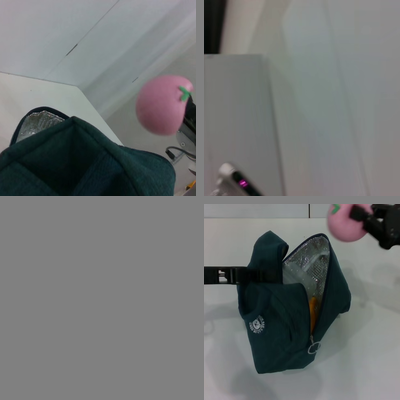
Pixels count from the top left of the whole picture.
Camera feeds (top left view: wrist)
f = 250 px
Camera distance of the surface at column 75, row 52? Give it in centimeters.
about 71.2 cm
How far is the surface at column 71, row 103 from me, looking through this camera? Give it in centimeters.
about 79.8 cm
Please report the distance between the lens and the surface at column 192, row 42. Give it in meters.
about 1.554 m
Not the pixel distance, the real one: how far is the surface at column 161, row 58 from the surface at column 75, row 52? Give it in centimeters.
about 79.4 cm
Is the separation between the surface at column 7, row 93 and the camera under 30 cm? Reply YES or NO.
NO
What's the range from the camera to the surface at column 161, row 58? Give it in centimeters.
about 138.5 cm
